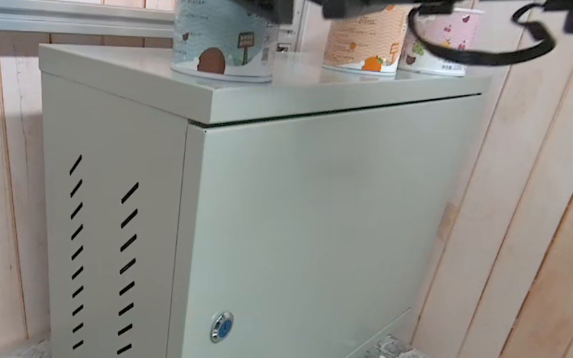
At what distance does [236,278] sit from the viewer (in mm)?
384

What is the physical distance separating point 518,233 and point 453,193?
0.322ft

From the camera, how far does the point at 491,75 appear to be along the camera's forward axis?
0.754 m

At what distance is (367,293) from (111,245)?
36.1cm

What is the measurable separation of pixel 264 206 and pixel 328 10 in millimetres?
149

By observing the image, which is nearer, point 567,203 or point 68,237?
point 68,237

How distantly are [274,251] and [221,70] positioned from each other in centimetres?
15.2

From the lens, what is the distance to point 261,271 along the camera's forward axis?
41.2 cm

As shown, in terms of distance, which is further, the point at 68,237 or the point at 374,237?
the point at 374,237

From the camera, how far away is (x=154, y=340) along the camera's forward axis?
0.372 metres

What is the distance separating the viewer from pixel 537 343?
0.739 metres

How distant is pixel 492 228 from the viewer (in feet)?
2.509

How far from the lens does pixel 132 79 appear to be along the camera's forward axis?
340 mm

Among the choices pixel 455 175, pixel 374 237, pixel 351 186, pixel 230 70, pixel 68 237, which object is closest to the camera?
pixel 230 70

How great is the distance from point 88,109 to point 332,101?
0.195 meters

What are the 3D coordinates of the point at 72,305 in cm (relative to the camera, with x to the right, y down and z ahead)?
(-21.4, 11.7, 44.3)

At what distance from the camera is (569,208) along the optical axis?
71.6 cm

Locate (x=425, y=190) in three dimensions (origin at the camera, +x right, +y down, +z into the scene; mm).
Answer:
(170, 22, 687)

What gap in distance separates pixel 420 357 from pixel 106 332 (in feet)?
1.591

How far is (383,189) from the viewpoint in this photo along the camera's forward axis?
57.3cm

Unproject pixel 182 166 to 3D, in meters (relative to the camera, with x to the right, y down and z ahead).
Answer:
(-0.071, -0.007, 0.324)

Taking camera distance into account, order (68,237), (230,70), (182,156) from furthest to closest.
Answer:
(68,237), (230,70), (182,156)

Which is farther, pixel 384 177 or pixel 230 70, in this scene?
pixel 384 177
